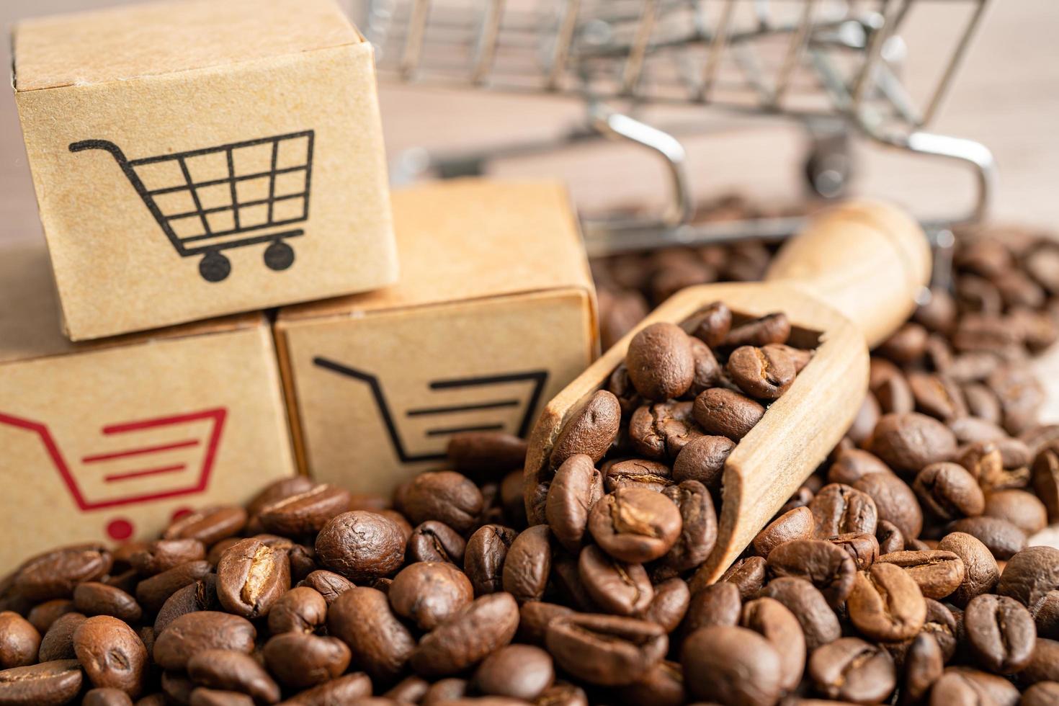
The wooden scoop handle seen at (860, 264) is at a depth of 7 inches.
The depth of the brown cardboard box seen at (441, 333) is 6 inches.
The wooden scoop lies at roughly 6 inches from the camera.
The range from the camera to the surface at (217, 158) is 6 inches.
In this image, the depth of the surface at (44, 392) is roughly 6 inches.
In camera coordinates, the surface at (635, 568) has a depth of 5 inches.
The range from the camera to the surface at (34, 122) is 6 inches.
